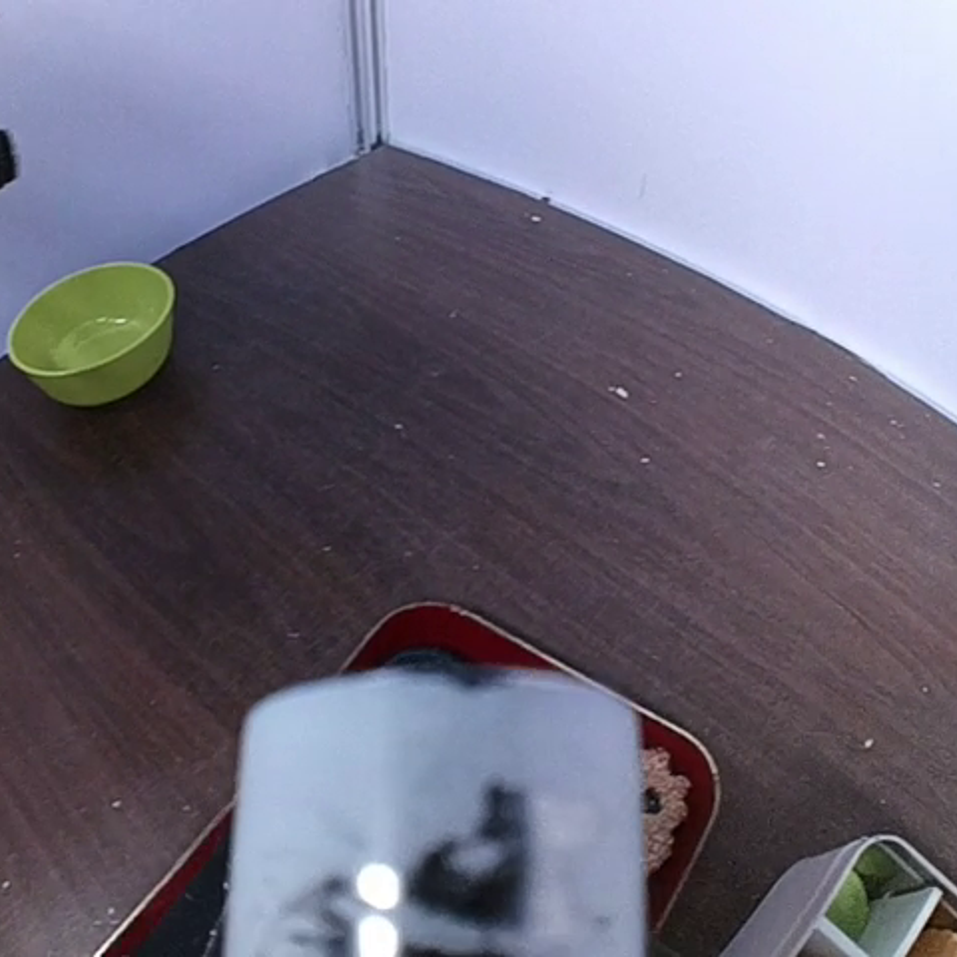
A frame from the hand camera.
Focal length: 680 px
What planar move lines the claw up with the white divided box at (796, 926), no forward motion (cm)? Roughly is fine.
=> 14 cm right, 13 cm down.
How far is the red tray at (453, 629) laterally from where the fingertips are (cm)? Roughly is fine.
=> 3 cm right.
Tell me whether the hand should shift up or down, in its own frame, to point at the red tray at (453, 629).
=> Down.
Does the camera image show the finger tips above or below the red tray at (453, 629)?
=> Below.
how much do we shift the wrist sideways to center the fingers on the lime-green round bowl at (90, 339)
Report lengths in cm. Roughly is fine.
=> 21 cm left.
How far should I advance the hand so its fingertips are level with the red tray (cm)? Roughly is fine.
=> ~18 cm.
